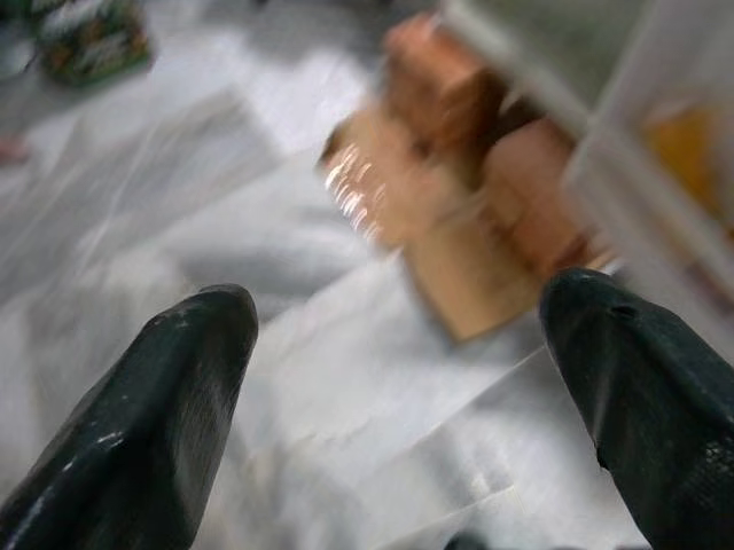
How far away from the viewer does the point at [110, 277] sit? Give it in cm.
=> About 87.4 centimetres from the camera.
How much deeper does the point at [701, 134] sit in the image than the point at [236, 314]? Give it in cm.
=> I'd say 37.2 centimetres.
Please tell me the depth of the point at [22, 279] as seen from the camera. Give it in cm.
=> About 88.7 centimetres from the camera.
What distance separates the point at [446, 390] from the camera? Give it in cm.
=> Depth: 74.0 centimetres.
How far back from the lens is the point at [447, 138]? Give it in cm.
=> Roughly 90.1 centimetres from the viewpoint.
Any idea how far the point at [40, 156] is from the point at [22, 279]? Give it in cm.
=> approx 31.7 centimetres
Is the separation between the point at [40, 156] and the camera under 60 centimetres? Answer yes or no.
=> no
